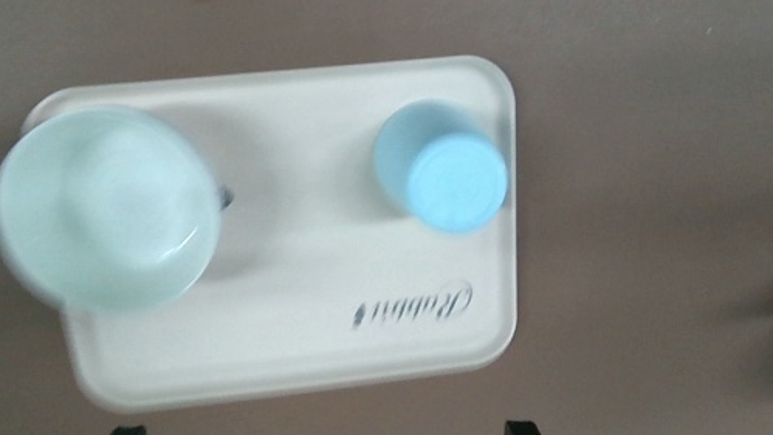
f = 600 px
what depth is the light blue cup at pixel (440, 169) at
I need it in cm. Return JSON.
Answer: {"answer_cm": 31.4}
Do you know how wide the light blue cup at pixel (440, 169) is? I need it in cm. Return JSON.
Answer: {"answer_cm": 6.2}
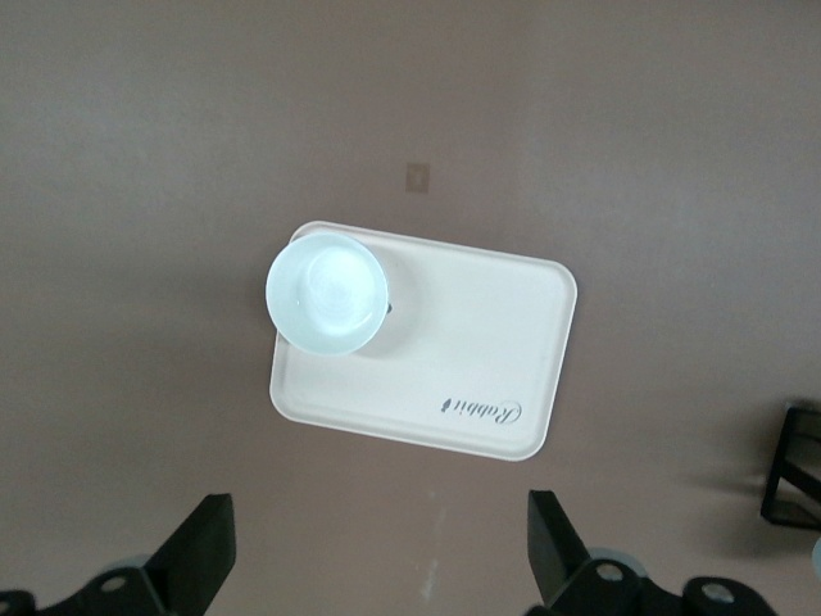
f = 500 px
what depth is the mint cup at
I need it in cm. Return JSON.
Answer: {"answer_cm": 51.7}
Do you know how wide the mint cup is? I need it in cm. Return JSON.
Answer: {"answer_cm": 11.8}
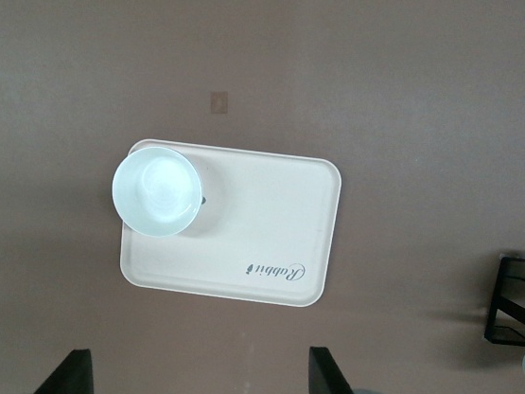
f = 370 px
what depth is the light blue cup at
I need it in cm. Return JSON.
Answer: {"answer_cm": 52.1}
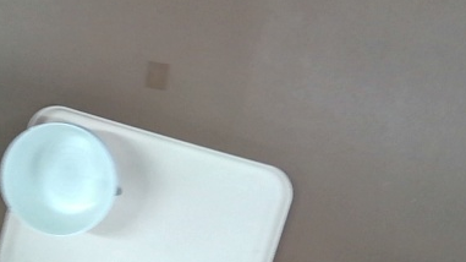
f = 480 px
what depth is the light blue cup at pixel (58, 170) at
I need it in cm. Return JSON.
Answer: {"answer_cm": 52.9}
